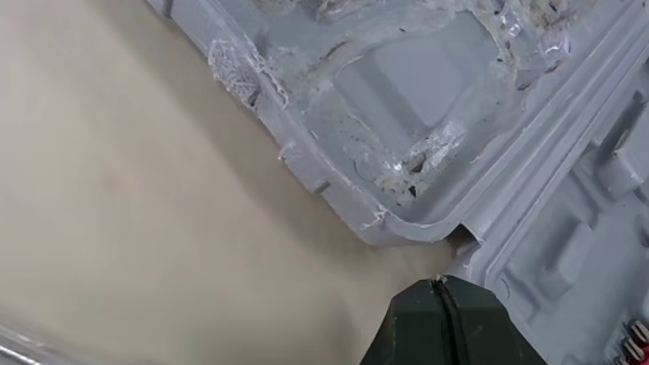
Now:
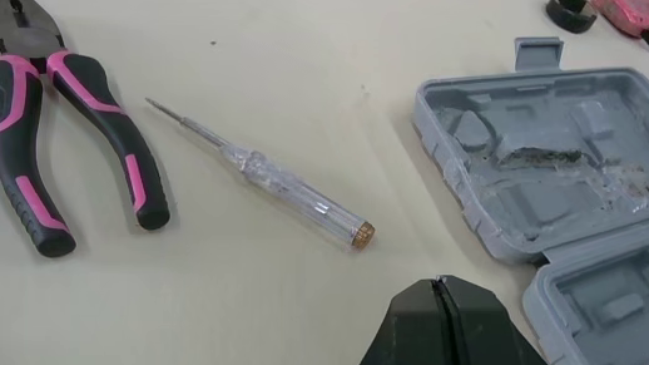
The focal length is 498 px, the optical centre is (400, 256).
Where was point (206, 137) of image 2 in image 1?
out of view
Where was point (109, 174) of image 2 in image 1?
out of view
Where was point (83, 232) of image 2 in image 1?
out of view
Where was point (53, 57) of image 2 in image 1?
out of view
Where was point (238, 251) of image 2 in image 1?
out of view
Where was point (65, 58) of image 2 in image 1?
out of view
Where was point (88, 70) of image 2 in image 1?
out of view
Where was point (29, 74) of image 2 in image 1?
out of view
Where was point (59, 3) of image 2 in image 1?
out of view
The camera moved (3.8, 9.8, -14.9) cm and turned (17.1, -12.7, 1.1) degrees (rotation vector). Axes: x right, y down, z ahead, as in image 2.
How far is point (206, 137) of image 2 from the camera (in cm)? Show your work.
In image 1: out of view, so can't triangulate
Estimated depth ≈ 24.4 cm
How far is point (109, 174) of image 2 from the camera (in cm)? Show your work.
In image 1: out of view, so can't triangulate
Estimated depth ≈ 22.2 cm
